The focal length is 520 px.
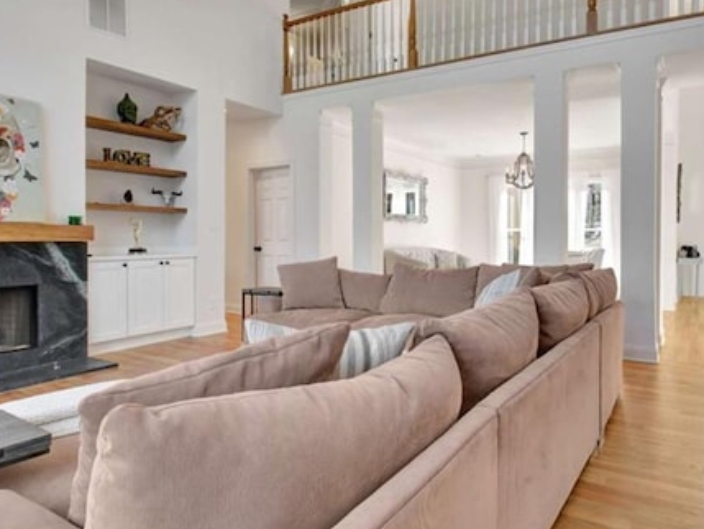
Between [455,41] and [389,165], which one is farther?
[389,165]

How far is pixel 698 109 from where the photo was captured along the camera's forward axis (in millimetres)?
8180

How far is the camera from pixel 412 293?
424cm

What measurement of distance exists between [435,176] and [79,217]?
6542 mm

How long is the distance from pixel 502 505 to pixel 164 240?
214 inches

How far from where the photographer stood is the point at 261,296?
5.09 meters

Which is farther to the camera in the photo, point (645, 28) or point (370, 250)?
point (370, 250)

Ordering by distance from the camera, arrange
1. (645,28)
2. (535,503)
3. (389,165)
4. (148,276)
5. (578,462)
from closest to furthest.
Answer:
(535,503) < (578,462) < (645,28) < (148,276) < (389,165)

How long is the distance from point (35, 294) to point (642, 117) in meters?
5.37

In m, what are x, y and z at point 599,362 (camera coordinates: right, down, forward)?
(1.25, 0.49, 2.54)

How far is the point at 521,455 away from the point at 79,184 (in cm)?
460

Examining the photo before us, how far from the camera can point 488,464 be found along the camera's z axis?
1230 millimetres

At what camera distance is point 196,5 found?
5749 mm

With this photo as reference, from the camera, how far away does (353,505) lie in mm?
909

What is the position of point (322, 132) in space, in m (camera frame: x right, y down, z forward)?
(-0.36, -1.71, 6.66)

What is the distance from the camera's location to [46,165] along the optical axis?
182 inches

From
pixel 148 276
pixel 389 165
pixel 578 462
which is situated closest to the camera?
pixel 578 462

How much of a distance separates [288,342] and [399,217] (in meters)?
7.72

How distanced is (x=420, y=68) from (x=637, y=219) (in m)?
2.85

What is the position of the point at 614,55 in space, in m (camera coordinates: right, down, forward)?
(2.44, -1.94, 4.51)

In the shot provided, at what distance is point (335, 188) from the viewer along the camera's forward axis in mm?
6995

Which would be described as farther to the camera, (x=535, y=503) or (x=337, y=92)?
(x=337, y=92)

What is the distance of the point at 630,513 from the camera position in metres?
2.04
